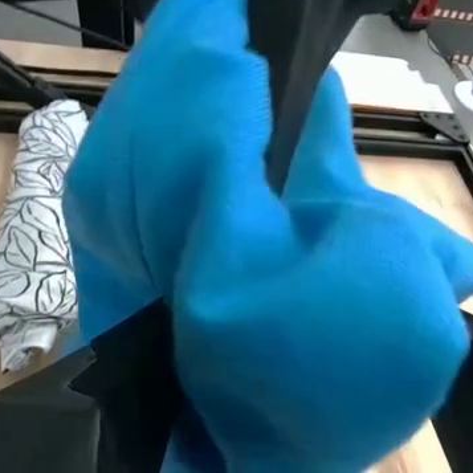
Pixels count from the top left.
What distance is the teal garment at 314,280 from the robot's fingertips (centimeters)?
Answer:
4.3 centimeters
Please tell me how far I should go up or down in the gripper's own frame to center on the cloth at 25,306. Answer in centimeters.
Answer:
down by 10.3 centimeters
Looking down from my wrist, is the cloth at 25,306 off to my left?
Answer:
yes
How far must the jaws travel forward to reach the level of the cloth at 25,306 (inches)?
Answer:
7.0 inches
